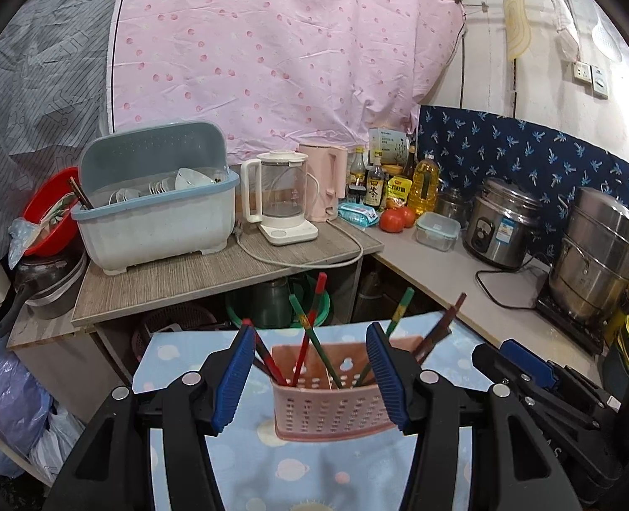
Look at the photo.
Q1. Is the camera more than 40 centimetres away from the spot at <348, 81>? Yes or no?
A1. yes

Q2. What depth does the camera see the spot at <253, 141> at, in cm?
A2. 75.3 centimetres

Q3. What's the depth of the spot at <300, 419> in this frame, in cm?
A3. 25.6 centimetres

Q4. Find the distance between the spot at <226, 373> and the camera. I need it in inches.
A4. 3.1 inches

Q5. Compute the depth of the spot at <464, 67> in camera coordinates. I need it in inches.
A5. 32.5 inches

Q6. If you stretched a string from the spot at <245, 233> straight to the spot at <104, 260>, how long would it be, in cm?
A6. 38.6 centimetres

